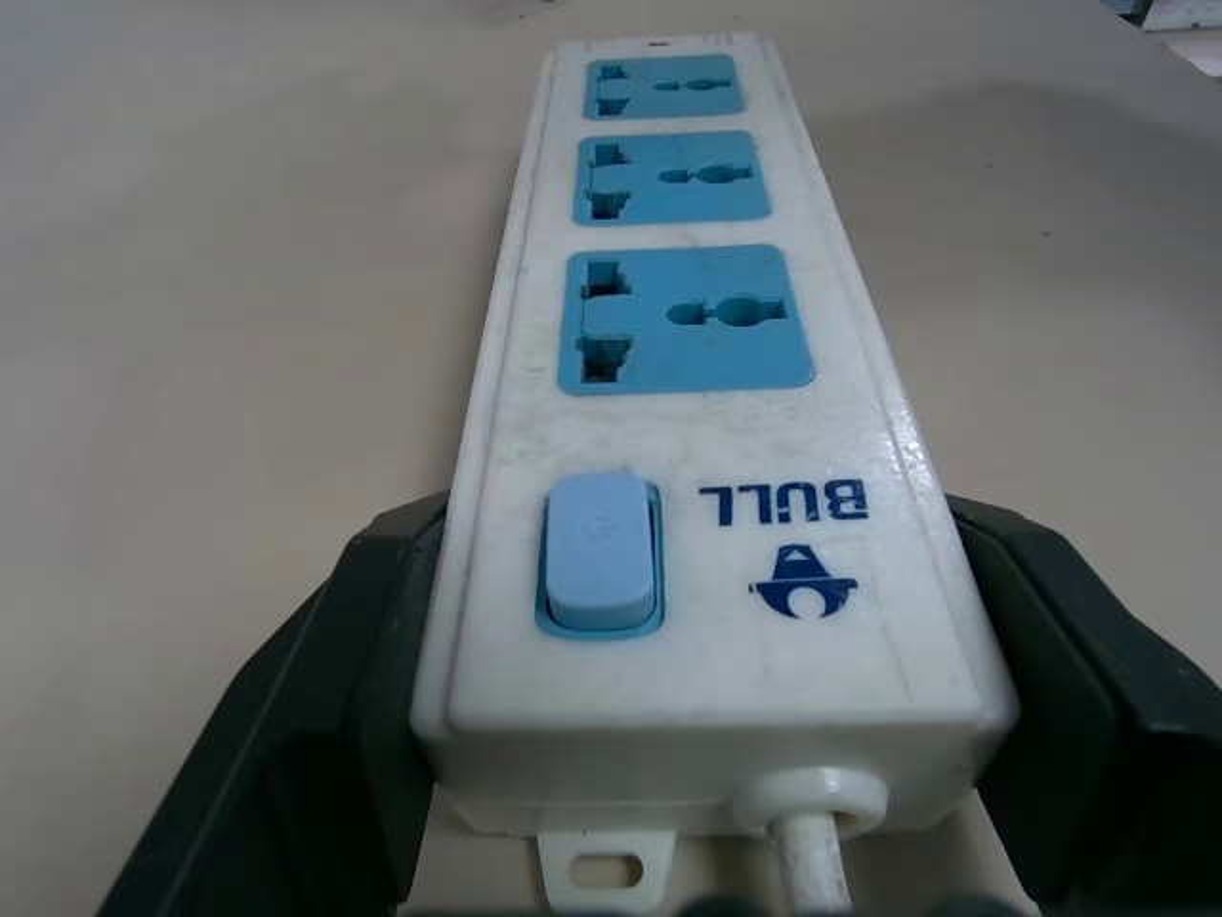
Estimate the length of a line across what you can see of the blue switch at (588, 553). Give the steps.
Actual size ≈ 1.1 cm
Endpoints: (545, 558), (653, 547)
Size in the image = √((653 - 545)² + (558 - 547)²) = 109 px
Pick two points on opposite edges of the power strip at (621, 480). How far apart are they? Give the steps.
Actual size ≈ 5.6 cm
Endpoints: (443, 545), (899, 380)
Size in the image = √((899 - 443)² + (545 - 380)²) = 485 px
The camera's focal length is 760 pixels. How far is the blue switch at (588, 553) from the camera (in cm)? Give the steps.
Depth = focal length × actual size / size in the image = 760 × 1.1 / 109 = 7.7 cm
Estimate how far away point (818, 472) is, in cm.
8.2
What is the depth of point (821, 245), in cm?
10.9
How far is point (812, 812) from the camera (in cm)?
7.0
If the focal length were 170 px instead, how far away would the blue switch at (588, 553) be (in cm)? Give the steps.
Depth = focal length × actual size / size in the image = 170 × 1.1 / 109 = 1.7 cm
